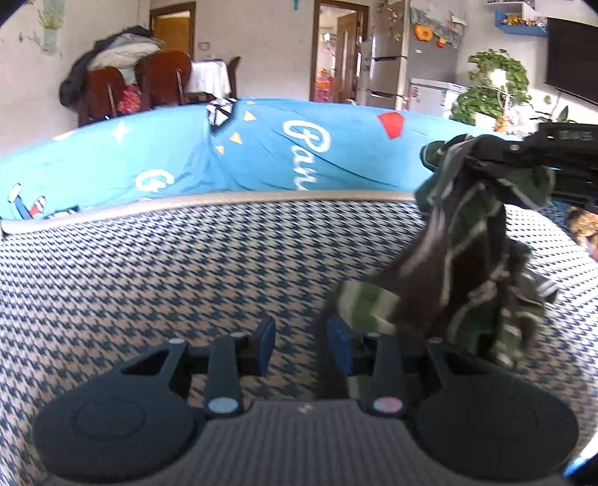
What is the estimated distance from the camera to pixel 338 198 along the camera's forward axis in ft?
1.647

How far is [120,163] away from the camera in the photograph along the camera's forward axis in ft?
1.426

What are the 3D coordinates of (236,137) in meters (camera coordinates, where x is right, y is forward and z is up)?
(-0.125, 0.462, 0.219)

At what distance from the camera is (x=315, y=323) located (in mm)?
284

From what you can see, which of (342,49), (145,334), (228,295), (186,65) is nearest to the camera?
(145,334)

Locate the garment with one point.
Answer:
[463, 254]

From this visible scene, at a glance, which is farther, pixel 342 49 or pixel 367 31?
pixel 342 49

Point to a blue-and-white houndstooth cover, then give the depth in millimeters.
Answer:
(187, 261), 346 millimeters

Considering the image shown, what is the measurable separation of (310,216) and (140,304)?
286 millimetres

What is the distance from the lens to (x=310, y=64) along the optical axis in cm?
343.7

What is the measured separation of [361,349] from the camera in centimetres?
9.9

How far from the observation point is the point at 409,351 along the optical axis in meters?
0.088

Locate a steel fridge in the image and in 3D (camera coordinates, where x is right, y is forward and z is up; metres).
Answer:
(388, 67), at (0.753, 1.999, 1.713)

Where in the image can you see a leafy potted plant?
(493, 86)

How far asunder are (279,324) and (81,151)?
0.537 metres

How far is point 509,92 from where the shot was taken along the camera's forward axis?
3.919 feet

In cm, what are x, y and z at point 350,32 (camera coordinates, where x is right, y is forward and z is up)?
(72.6, 334.9, 361.5)

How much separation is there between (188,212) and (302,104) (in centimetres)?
29.2

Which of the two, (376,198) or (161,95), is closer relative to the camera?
(376,198)

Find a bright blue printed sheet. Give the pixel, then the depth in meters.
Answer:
[261,149], 0.478 meters

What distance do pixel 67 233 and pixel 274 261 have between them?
417 millimetres

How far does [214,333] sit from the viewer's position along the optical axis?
0.870ft
